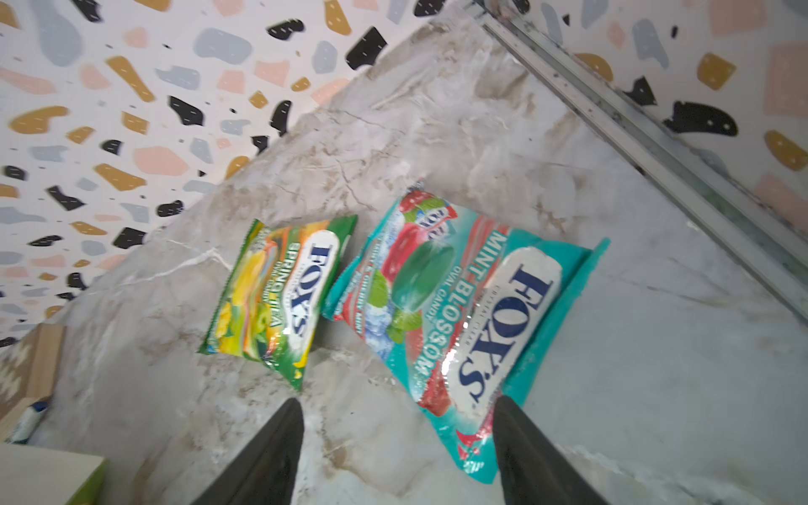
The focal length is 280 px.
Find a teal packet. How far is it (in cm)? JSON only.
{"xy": [455, 293], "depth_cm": 16.8}
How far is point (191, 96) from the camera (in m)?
0.37
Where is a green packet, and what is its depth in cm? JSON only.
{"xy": [284, 270], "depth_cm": 24.4}
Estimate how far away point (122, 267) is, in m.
0.47
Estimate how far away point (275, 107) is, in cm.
40.8
